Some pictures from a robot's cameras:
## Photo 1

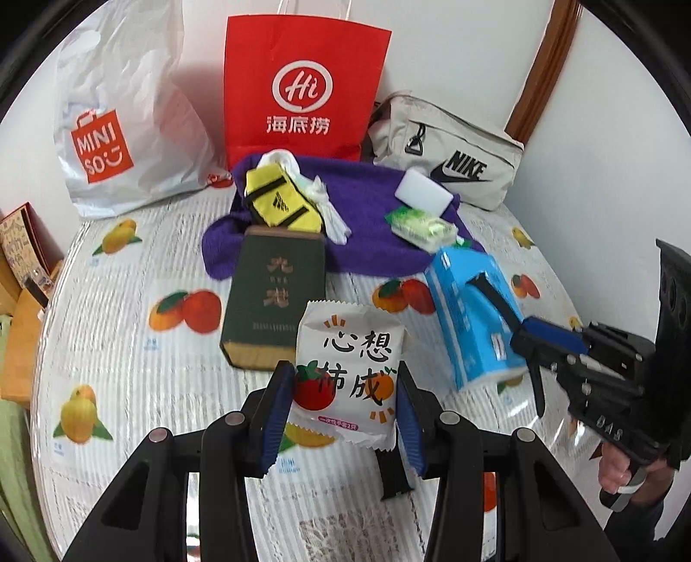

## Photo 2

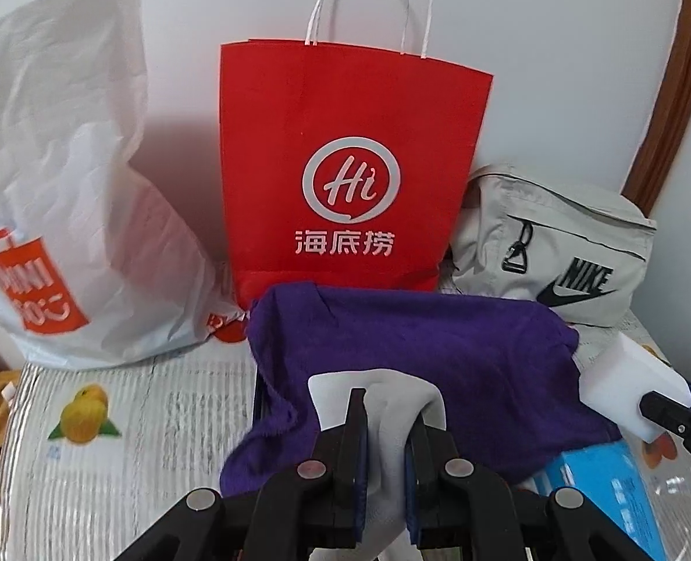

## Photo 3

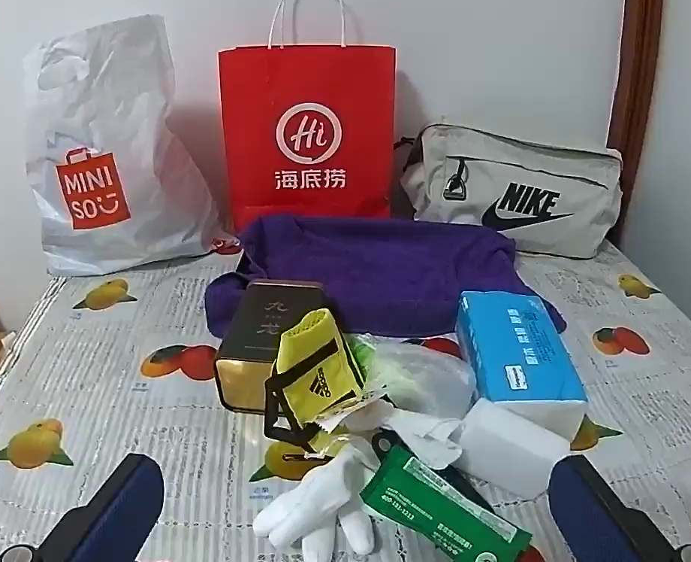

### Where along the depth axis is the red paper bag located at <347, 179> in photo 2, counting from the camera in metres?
0.301 meters

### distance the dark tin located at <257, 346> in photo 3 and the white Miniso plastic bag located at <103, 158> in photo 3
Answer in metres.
0.306 meters

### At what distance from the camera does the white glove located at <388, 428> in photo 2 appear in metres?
0.095 meters

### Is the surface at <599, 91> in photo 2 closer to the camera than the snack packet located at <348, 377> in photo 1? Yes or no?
No

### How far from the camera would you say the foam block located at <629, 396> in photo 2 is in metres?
0.171 meters

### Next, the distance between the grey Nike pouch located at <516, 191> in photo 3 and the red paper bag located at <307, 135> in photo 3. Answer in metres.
0.302 meters

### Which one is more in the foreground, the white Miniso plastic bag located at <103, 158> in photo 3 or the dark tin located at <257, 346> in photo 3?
The dark tin

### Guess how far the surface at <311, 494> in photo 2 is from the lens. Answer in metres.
0.065 meters

